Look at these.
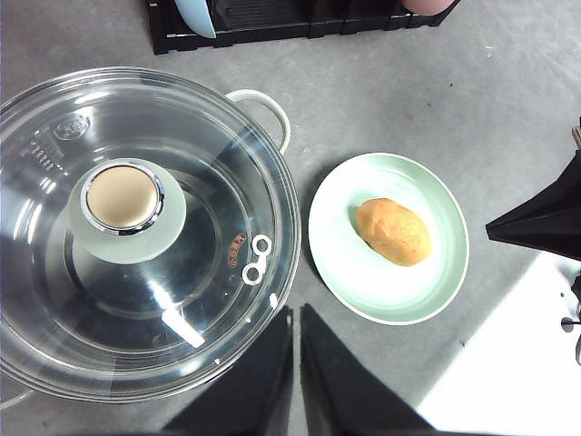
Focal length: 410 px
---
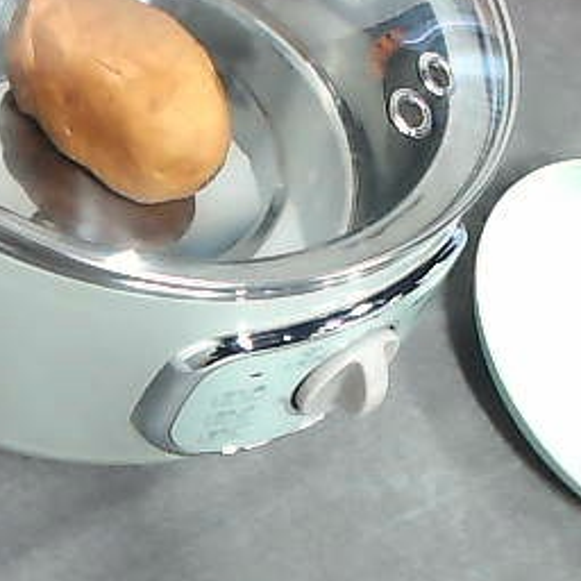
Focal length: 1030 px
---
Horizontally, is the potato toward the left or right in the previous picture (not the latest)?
right
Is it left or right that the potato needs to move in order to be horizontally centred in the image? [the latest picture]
right
